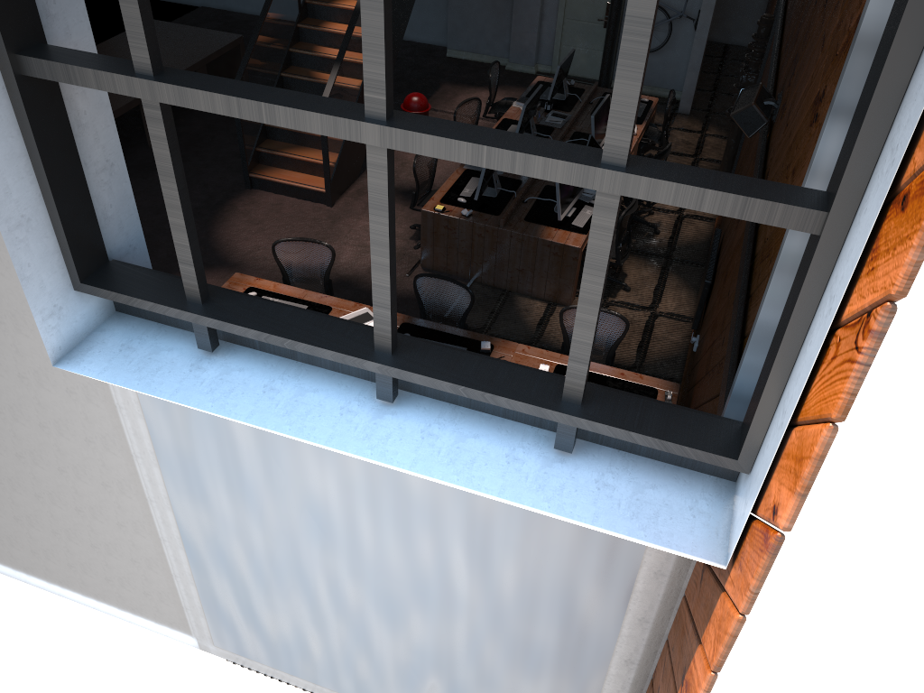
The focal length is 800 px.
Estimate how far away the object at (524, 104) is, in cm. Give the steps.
Opposite edges: (510, 106), (538, 99)
Real size: about 38.4 cm
Size in the image = sqrt((538 - 510)^2 + (106 - 99)^2) = 29 px
Distance from the camera = focal length * real size / size in the image = 800 * 38.4 / 29 = 1059.3 cm
